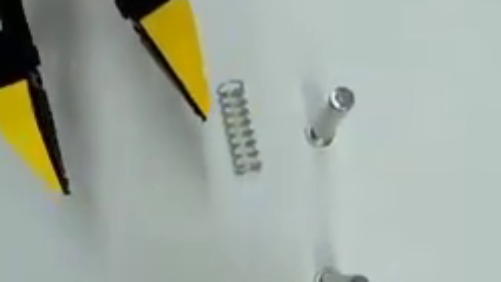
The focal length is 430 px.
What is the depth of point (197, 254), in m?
0.224
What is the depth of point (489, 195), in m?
0.247
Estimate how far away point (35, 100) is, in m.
0.147
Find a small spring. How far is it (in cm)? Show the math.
Pixel: (232, 98)
Edges: (228, 82), (249, 174)
Size in the image = sqrt((249 - 228)^2 + (174 - 82)^2) = 94 px
Physical size: about 5.6 cm
Distance = focal length * physical size / size in the image = 430 * 5.6 / 94 = 25.6 cm
